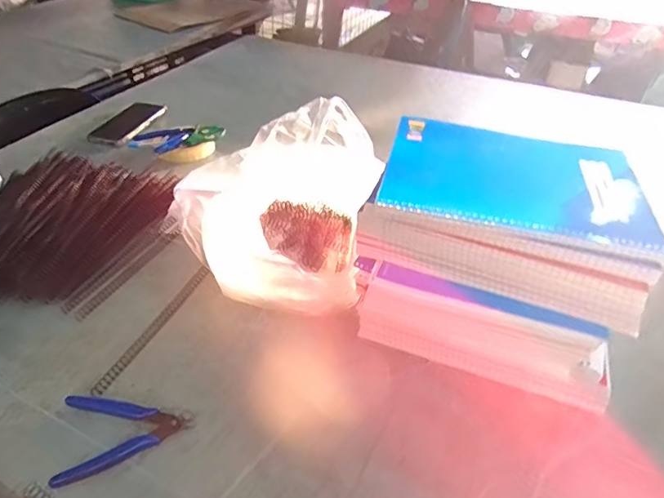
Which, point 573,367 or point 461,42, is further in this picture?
point 461,42

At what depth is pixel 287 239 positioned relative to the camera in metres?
0.685

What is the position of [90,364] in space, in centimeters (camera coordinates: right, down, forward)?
(-25.7, 12.3, 50.7)

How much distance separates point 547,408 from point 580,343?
99 mm

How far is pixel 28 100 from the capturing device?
51.05 inches

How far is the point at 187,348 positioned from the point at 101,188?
33.1 cm

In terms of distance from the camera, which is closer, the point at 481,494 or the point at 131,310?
the point at 481,494

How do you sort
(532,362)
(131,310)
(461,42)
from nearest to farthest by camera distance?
(532,362) → (131,310) → (461,42)

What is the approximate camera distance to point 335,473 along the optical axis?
441 mm

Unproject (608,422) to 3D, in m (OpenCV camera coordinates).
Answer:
(0.268, 0.170, 0.500)

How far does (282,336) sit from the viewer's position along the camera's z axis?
55.4 cm

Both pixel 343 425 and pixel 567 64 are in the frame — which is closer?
pixel 343 425

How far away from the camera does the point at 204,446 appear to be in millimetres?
448

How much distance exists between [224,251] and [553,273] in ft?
1.166

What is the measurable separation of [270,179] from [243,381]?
0.311 metres

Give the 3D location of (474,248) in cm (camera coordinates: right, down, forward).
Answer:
(12.9, 0.0, 45.9)

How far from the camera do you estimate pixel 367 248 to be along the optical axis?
0.483m

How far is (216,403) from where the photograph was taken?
48.3 cm

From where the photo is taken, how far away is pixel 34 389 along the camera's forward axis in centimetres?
48.7

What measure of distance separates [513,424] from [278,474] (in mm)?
232

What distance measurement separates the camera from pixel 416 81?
49.13 inches

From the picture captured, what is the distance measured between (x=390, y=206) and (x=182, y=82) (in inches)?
32.64

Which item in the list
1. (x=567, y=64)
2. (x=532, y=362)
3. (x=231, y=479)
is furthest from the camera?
(x=567, y=64)
